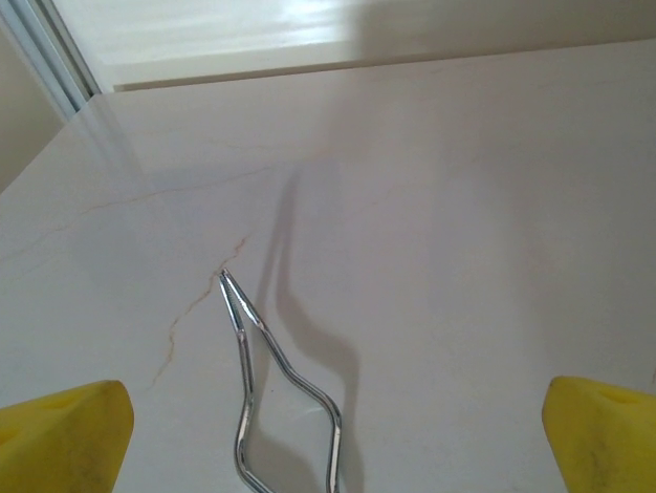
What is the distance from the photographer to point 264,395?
6.94 inches

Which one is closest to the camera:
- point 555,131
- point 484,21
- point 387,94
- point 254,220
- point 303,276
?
point 303,276

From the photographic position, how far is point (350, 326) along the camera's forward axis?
0.641 feet

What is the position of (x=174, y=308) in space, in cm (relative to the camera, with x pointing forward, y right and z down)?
(21.6, -8.1, 3.3)

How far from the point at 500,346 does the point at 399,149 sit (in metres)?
0.160

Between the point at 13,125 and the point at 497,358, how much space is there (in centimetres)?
44.7

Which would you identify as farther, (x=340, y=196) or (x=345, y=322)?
(x=340, y=196)

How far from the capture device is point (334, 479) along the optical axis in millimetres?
150

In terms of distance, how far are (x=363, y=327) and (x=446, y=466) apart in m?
0.067

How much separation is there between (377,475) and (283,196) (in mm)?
173

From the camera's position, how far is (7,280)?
247 millimetres

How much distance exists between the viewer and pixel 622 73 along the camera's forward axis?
327 mm

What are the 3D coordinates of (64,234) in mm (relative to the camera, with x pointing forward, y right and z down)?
(270, -174, -8)

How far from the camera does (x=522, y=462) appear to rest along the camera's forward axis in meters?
0.147

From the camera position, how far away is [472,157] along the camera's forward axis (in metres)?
0.274

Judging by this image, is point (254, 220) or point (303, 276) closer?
point (303, 276)

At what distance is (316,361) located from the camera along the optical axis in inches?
7.29

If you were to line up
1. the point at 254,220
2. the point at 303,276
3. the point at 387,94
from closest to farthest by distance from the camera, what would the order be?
the point at 303,276 < the point at 254,220 < the point at 387,94

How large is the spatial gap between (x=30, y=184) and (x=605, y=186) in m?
0.404

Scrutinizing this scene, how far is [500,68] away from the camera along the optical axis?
0.358 m

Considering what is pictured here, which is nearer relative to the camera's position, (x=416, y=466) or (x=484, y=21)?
(x=416, y=466)

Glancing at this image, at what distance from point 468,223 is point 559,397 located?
0.504 feet

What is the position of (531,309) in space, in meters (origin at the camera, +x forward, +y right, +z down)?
(0.190, 0.094, 0.029)
